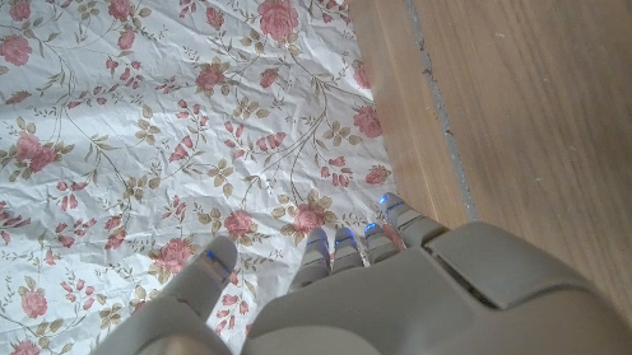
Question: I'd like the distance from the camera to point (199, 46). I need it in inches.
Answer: 23.9 inches

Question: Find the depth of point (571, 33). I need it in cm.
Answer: 12.2 centimeters

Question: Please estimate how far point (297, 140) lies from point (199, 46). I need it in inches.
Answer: 11.0 inches

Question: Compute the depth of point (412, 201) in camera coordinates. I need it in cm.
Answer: 43.4 centimeters

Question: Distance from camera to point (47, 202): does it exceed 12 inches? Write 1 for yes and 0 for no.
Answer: 1

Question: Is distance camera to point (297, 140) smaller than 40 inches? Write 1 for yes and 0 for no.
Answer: 1

